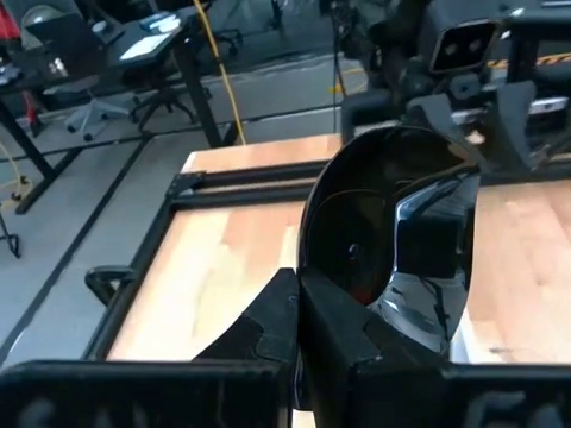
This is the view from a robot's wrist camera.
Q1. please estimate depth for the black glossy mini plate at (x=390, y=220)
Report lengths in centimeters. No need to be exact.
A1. 13

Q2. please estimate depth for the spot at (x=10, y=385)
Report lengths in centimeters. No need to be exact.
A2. 3

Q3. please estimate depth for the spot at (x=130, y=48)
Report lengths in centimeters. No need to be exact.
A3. 175

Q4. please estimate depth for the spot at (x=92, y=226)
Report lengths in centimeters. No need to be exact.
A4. 214

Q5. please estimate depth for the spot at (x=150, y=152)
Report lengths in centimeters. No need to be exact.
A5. 264

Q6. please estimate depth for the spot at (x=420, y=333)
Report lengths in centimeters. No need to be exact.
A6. 13

